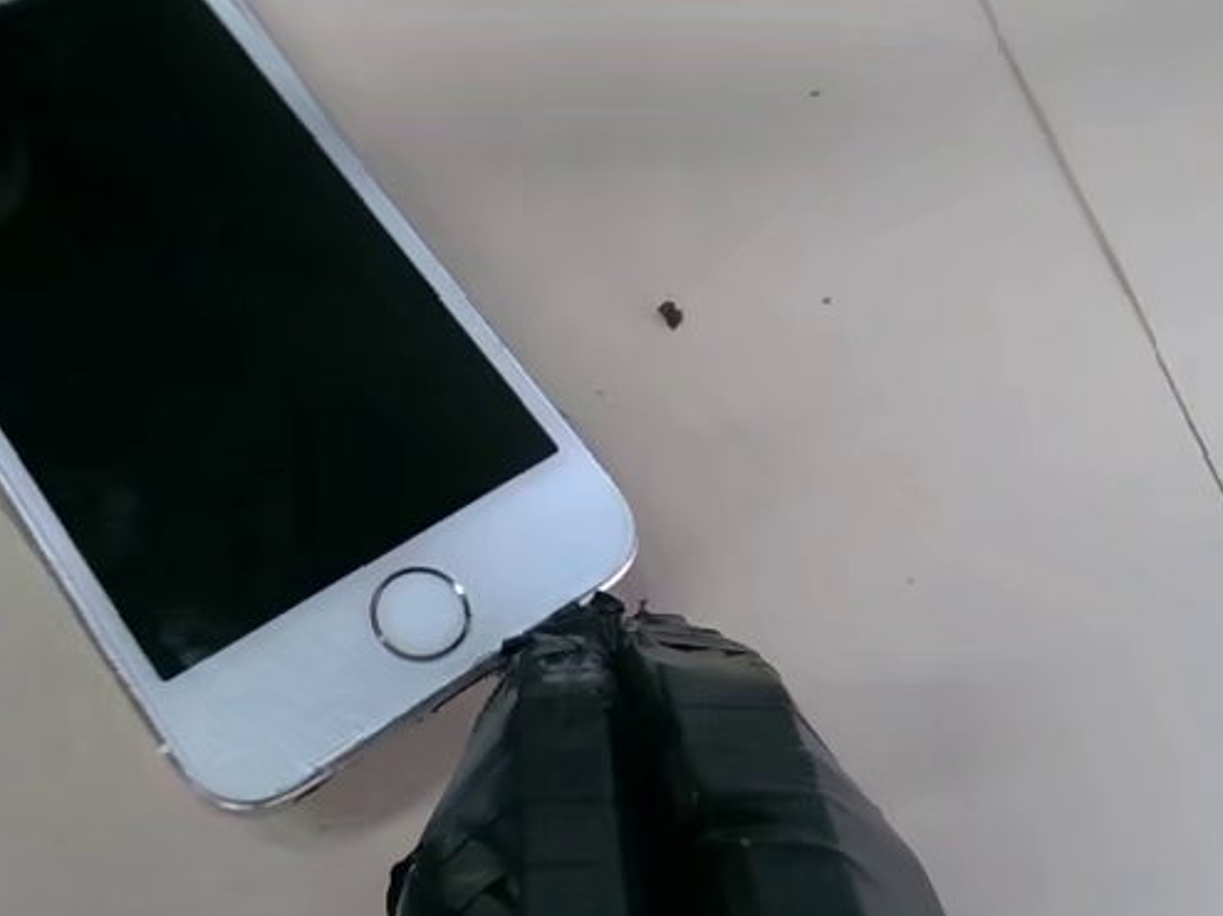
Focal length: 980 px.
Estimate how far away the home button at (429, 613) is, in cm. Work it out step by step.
True size ≈ 1.1 cm
Edges: (370, 613), (469, 613)
Size in pixels = 469 - 370 = 99 px
Distance from the camera = focal length · true size / size in pixels = 980 · 1.1 / 99 = 10.9 cm
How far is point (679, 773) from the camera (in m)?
0.066
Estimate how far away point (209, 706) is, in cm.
9.9
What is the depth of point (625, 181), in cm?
13.9
